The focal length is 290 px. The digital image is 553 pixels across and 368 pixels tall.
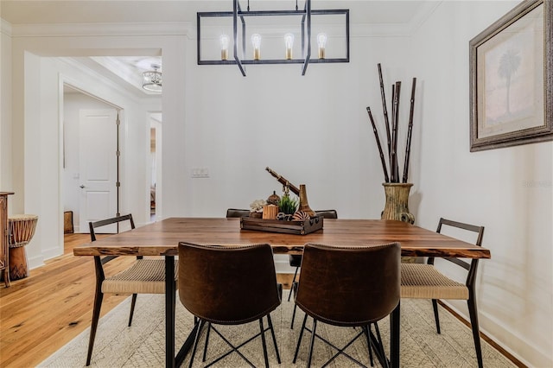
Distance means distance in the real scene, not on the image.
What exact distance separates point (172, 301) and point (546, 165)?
2028 mm

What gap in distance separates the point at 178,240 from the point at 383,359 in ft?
4.05

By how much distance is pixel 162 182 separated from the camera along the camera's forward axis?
3119 mm

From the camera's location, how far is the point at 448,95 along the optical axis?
239 cm

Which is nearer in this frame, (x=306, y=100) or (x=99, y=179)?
(x=306, y=100)

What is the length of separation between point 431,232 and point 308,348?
3.24 feet

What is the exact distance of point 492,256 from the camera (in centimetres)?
188

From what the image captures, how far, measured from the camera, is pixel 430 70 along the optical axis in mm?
2691

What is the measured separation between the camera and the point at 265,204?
68.4 inches

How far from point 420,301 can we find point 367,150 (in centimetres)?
151

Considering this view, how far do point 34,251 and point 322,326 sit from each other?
3306mm

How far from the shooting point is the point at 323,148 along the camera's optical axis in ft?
10.3

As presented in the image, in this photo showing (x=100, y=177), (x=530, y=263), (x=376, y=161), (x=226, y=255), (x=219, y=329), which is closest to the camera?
(x=226, y=255)

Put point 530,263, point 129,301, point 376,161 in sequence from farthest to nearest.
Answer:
1. point 376,161
2. point 129,301
3. point 530,263

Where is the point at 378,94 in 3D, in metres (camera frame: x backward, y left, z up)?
(-3.10, -1.09, 0.95)

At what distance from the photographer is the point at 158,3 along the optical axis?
9.11 feet

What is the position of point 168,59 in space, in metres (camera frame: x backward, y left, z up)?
(-3.12, 1.15, 1.34)

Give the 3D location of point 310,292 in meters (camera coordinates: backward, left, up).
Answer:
(-1.20, -0.14, -0.45)

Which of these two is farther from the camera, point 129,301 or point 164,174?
point 164,174

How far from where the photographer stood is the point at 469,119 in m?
2.11

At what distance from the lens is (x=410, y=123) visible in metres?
2.70

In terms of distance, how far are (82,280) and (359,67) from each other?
3.59m

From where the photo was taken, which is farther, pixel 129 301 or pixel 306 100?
pixel 306 100
